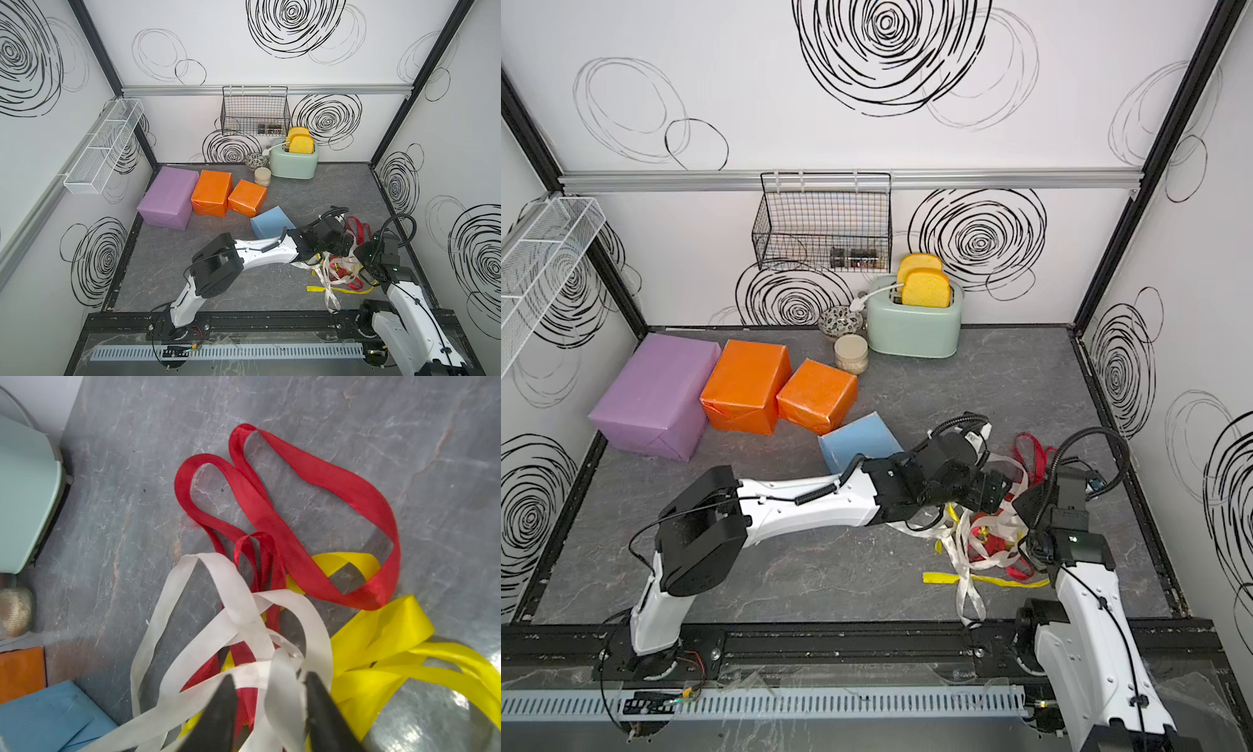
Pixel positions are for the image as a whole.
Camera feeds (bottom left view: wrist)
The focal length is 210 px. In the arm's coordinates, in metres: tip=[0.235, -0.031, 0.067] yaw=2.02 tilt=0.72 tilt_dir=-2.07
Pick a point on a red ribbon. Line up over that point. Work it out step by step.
Red ribbon: pixel (314, 472)
Going straight down, the gripper lands at: (310, 649)
Error right in the image ≈ 0.007 m
Error up in the image ≈ 0.119 m
Image right, in the arm's axes = (cos(yaw), sin(yaw)) = (cos(2.02), sin(2.02)) = (-0.434, 0.901)
Image up, in the arm's axes = (-sin(yaw), cos(yaw)) = (-0.901, -0.434)
Move = error right × image right + error up × image up = 0.007 × (-0.434, 0.901) + 0.119 × (-0.901, -0.434) = (-0.110, -0.045) m
Target = tip + move = (0.235, -0.031) + (-0.110, -0.045) = (0.125, -0.076) m
Length of the move = √((-0.110)² + (-0.045)²) = 0.119 m
Lined up before moving (within 0.02 m)? 0.119 ≥ 0.02, so no
